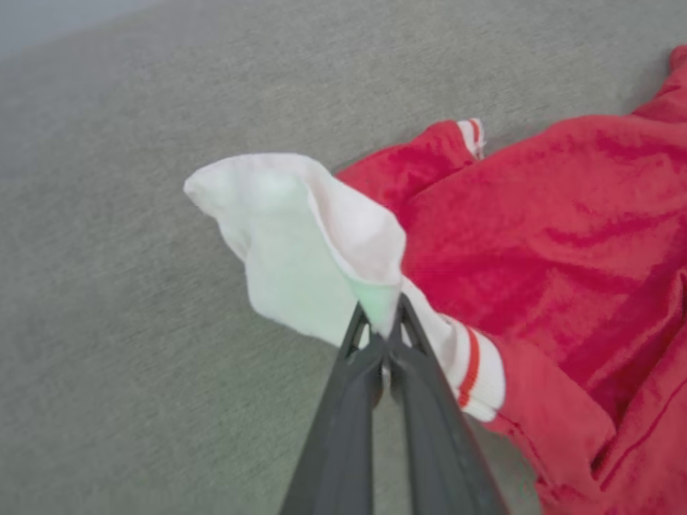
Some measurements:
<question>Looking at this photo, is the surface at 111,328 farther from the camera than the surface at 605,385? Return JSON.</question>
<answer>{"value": true}</answer>
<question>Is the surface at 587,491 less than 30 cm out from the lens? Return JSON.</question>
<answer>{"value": true}</answer>
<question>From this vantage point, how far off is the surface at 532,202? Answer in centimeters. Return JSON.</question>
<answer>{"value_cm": 16.0}</answer>
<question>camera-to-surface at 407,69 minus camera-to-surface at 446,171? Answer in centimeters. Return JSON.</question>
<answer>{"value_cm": 2.9}</answer>
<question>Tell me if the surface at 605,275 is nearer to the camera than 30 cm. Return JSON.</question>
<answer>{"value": true}</answer>
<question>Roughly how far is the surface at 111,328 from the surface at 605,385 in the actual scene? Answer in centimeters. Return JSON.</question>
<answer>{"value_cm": 23.4}</answer>
